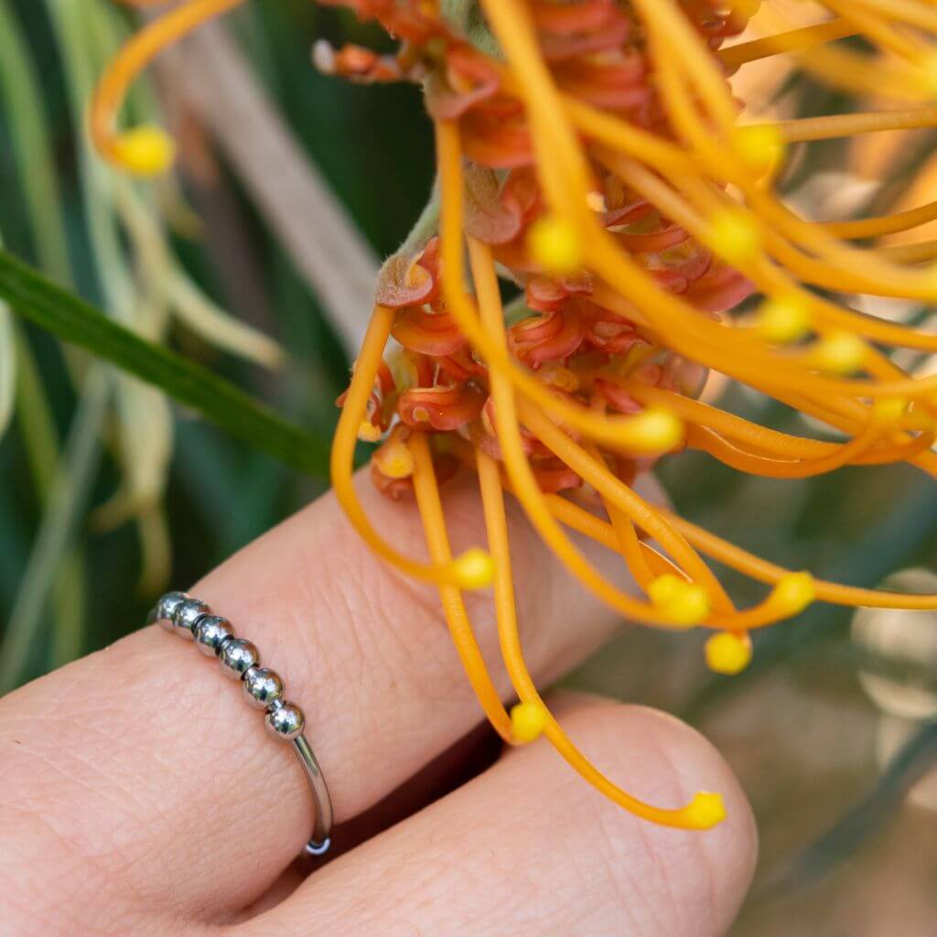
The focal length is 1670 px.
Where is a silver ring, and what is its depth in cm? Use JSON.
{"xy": [255, 692], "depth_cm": 11.3}
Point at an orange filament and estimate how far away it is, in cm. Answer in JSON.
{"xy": [529, 693], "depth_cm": 9.9}
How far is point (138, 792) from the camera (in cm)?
10.9
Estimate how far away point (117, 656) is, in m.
0.115
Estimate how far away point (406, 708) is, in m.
0.119
